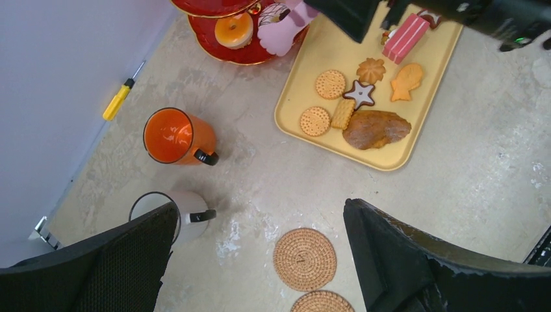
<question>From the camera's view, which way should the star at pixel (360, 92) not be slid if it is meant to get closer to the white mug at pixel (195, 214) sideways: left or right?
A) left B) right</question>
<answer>B</answer>
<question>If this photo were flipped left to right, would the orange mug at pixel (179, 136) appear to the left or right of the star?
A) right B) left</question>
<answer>A</answer>
